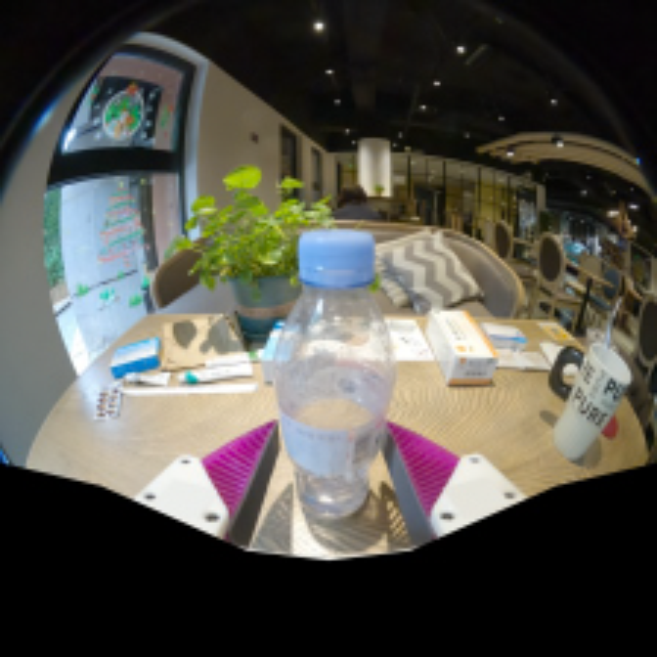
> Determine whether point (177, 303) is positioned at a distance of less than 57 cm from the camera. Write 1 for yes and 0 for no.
0
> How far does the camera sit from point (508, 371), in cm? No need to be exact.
I'd estimate 35 cm.
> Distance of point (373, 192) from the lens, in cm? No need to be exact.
447 cm.
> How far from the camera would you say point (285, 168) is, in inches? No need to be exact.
It's about 135 in away.
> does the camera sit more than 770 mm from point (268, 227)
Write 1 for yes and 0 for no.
0
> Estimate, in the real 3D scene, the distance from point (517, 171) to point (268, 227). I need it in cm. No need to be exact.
Somewhere around 696 cm.
